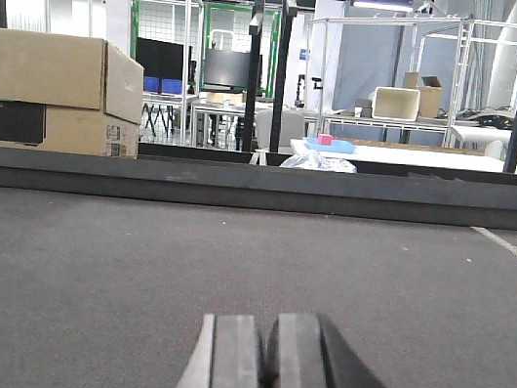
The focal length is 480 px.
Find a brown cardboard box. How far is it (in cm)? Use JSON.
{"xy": [47, 92], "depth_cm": 90.5}
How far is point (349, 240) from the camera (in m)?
0.793
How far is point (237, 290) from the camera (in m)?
0.575
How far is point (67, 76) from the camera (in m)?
0.901
